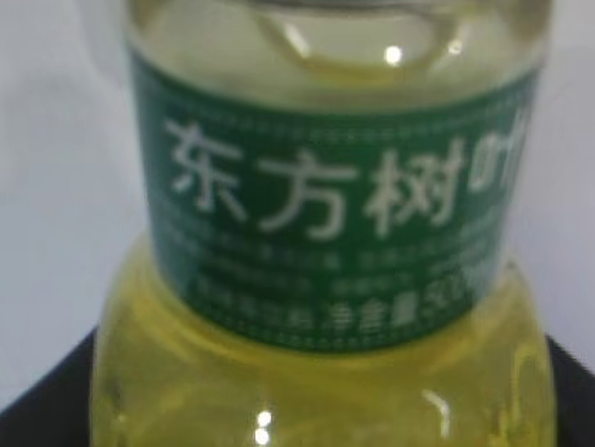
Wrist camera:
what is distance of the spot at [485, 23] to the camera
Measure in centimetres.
Approx. 36.5 cm.
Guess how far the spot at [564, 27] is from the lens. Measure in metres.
Approx. 0.372 m.
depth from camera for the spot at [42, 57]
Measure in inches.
Approx. 13.4 in.
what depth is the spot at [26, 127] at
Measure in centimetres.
Approx. 32.5 cm.
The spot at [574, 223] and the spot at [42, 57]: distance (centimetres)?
Approx. 26.6 cm.
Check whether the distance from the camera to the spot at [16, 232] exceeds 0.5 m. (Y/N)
N.
